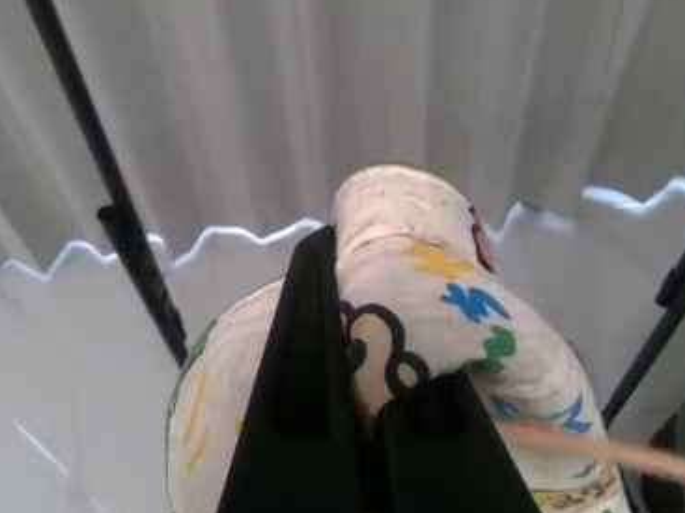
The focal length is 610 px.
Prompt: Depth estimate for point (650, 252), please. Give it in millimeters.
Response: It's 1531 mm away.

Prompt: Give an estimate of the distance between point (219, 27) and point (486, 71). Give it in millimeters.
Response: Roughly 546 mm in a straight line.

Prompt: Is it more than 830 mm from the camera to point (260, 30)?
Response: yes

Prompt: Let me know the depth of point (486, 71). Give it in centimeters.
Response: 127.3 cm from the camera.

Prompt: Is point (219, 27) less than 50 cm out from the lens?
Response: no

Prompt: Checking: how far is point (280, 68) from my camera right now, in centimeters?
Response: Somewhere near 122.8 cm.

